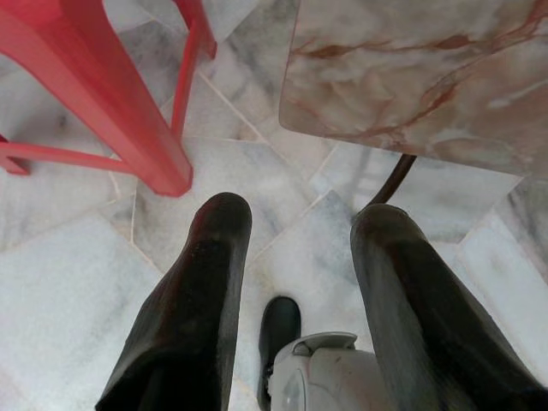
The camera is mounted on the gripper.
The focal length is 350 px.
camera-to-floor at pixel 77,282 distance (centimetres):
61.7
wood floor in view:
0
